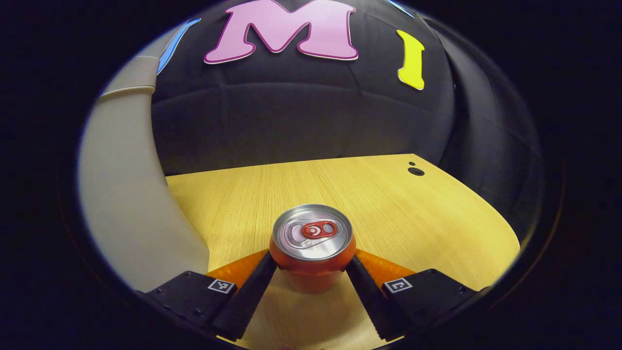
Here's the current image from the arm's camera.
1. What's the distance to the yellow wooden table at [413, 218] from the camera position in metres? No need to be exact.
0.24
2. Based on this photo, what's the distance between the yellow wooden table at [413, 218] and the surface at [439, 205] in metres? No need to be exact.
0.11
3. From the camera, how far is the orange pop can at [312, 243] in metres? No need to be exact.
0.10
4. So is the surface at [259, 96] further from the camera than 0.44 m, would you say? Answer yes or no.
no
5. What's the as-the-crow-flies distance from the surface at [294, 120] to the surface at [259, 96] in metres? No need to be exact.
0.11
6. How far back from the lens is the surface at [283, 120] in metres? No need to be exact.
0.35
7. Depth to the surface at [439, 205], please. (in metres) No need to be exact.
0.26
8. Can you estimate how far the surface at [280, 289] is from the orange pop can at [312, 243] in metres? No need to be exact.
0.11
